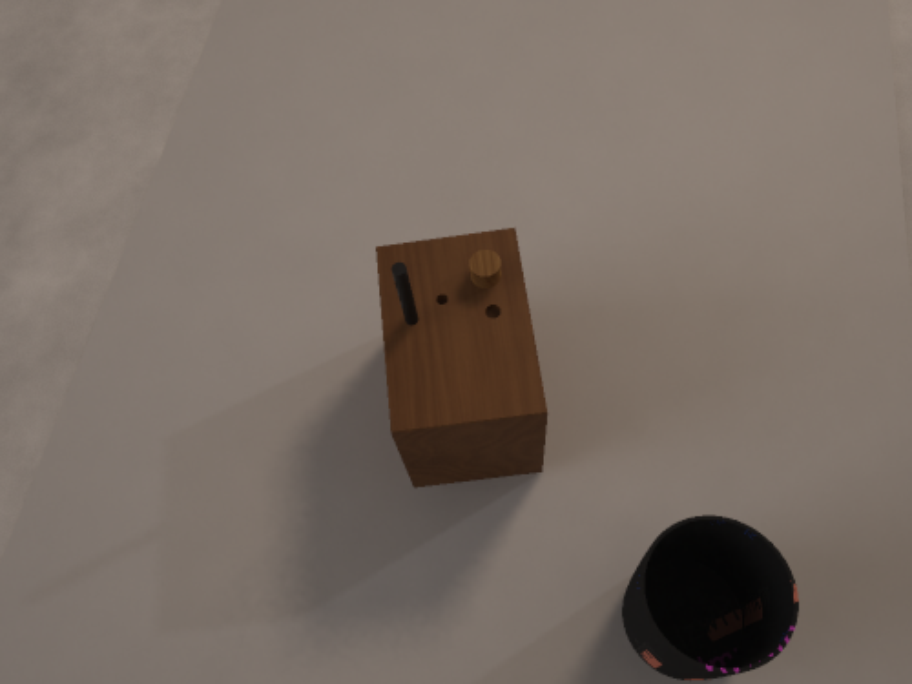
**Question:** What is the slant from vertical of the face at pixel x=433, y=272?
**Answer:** 90°.

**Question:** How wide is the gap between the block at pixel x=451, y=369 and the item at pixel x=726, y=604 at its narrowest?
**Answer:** 59 mm.

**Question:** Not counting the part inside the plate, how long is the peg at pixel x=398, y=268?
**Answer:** 41 mm.

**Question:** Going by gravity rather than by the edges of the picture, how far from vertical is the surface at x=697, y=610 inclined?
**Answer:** 90°.

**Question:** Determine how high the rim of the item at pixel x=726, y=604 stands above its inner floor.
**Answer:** 66 mm.

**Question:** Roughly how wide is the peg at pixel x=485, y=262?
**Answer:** 13 mm.

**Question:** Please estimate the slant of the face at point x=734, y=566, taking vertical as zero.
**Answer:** 2°.

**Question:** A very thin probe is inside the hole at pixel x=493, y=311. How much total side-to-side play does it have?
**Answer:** 7 mm.

